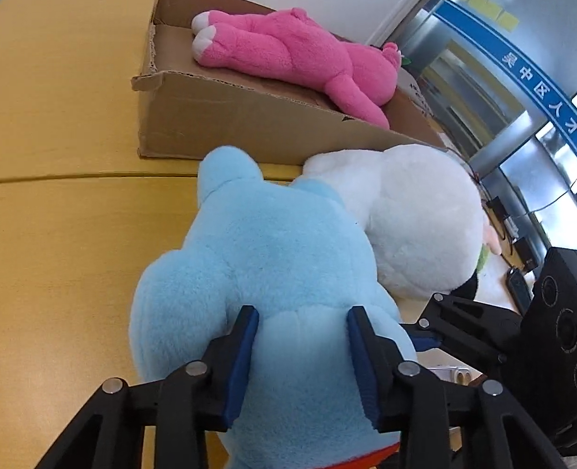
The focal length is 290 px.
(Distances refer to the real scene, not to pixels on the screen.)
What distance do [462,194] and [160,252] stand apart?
0.25 m

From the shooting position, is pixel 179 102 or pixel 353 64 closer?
pixel 179 102

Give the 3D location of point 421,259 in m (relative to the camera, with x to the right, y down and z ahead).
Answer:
(0.109, 0.021, 0.218)

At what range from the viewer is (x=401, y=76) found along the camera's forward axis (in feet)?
2.61

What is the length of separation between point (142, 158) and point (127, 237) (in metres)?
0.08

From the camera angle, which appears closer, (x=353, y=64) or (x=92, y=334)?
(x=92, y=334)

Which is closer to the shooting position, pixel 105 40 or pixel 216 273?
pixel 216 273

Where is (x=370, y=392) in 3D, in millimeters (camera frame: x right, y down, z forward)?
(26, 51, 81)

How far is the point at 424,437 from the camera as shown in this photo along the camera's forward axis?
0.170 feet

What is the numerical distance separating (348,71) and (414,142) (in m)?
0.17

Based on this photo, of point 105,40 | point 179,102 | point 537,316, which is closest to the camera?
point 537,316

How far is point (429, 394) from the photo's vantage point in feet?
0.22

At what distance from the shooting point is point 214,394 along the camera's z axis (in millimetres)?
74

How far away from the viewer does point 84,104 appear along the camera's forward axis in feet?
0.72

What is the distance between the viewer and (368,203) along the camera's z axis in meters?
0.23

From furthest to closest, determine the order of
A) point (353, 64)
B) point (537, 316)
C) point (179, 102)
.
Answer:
point (353, 64) > point (179, 102) > point (537, 316)

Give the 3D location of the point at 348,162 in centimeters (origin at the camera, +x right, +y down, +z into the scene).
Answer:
(5.8, -6.9, 26.5)

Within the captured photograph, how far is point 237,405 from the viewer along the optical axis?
0.08 meters

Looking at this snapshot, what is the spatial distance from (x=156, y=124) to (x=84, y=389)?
0.19 metres

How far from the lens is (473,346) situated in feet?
0.50

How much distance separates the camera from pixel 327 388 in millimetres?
97

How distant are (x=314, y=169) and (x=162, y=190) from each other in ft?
0.50

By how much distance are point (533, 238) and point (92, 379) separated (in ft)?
3.44
